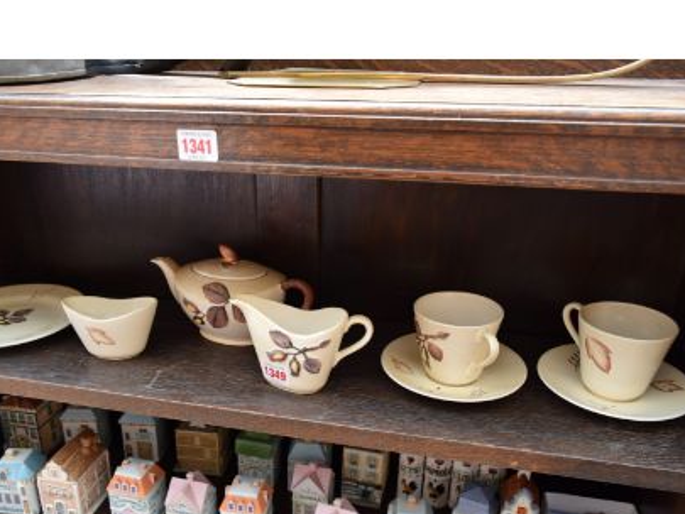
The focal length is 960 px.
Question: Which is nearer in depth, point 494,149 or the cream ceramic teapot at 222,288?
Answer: point 494,149

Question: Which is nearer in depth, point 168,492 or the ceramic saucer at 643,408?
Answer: ceramic saucer at 643,408

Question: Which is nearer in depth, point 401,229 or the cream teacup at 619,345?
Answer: cream teacup at 619,345

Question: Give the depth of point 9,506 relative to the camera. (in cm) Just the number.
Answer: 109.6

